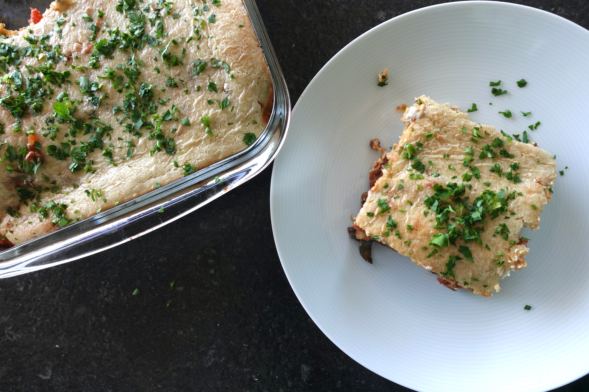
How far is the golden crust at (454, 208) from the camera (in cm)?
27.7
